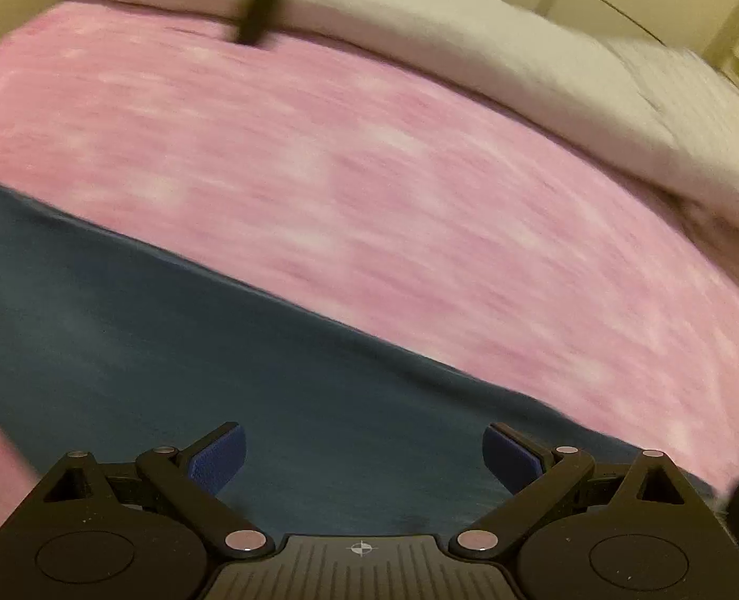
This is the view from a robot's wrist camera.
What's the depth to the jeans seen at (151,347)? (in cm)
22.2
How much depth separates point (108,187) from point (512,199)? (in cm)
10.3
Which is more close to camera, point (286,270) or point (438,83)?
point (286,270)
For this image, determine the depth of point (334,193). (in cm)
33.5
Can you estimate how far the jeans seen at (151,347) is from point (234,238)? (in cm)
10.5
Please report the distance between the lens and point (234,238). (in cm)
28.4
